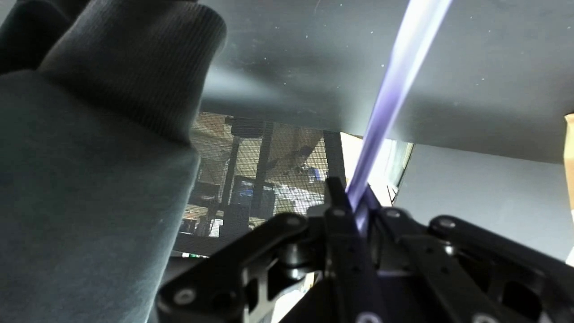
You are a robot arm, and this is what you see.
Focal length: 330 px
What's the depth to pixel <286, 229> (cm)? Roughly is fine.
11 cm.
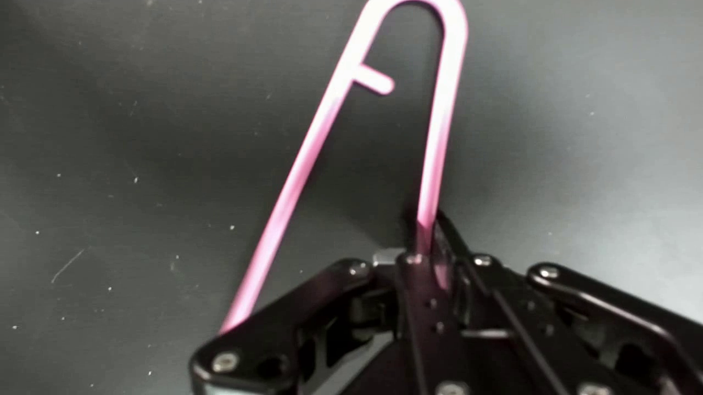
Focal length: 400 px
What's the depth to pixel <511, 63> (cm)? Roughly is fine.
15 cm.
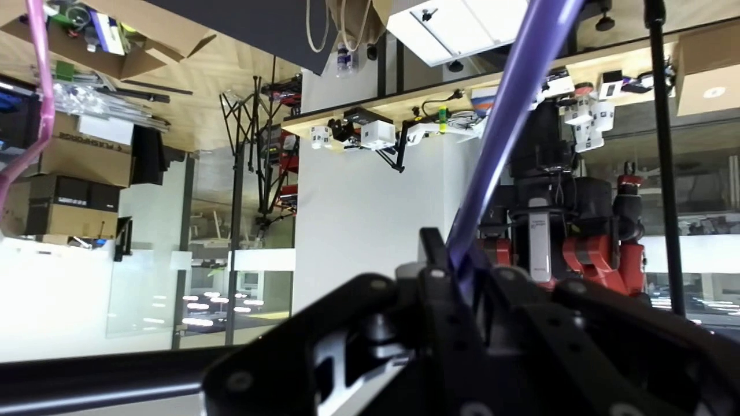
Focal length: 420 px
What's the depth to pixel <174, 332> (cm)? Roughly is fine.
460 cm.
